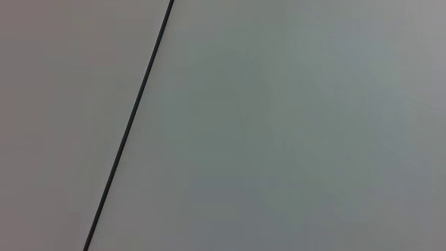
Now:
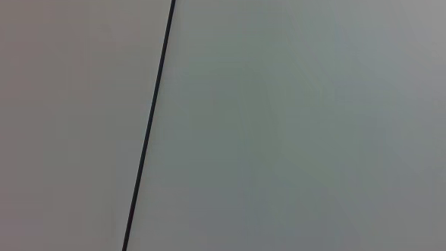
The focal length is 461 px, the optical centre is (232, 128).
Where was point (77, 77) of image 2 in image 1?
[78, 22]
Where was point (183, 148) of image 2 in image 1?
[175, 109]
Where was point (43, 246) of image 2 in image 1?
[22, 184]
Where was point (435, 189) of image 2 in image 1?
[419, 187]
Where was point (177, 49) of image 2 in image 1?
[184, 9]
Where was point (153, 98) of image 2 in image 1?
[152, 54]
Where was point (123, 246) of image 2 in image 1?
[102, 196]
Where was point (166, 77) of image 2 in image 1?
[168, 36]
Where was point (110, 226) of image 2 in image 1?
[92, 175]
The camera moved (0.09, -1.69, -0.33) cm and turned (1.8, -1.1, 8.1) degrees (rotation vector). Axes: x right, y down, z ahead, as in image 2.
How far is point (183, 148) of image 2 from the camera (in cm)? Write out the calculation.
In image 1: (175, 109)
Lens distortion: small
With the camera's turn undone = (175, 109) rotated by (-1.8, 1.1, -8.1) degrees = (183, 131)
Shift in y = 131 - 148 = -17 px
Pixels from centre = 131 - 128 = 3 px
Depth = (focal length × move down - pixels from centre × move ahead) / shift = (461 × (-1.69) - 3 × (-0.33)) / (-17) = (-779.09 - (-0.99)) / (-17) = -778.1 / (-17) = 45.8 cm
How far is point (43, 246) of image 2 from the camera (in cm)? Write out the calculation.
In image 1: (22, 184)
Lens distortion: small
With the camera's turn undone = (22, 184) rotated by (-1.8, 1.1, -8.1) degrees = (42, 227)
Shift in y = 227 - 246 = -19 px
Pixels from centre = 227 - 128 = 99 px
Depth = (focal length × move down - pixels from centre × move ahead) / shift = (461 × (-1.69) - 99 × (-0.33)) / (-19) = (-779.09 - (-32.67)) / (-19) = -746.42 / (-19) = 39.3 cm
